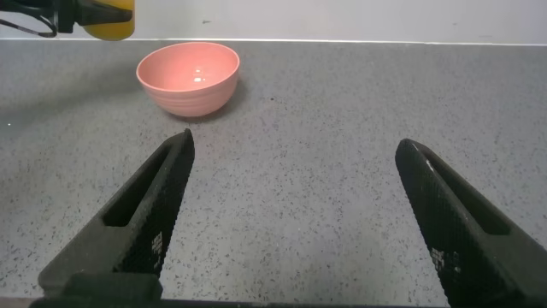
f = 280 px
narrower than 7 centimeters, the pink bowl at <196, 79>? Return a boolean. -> False
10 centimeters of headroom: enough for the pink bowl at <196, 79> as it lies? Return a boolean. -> True
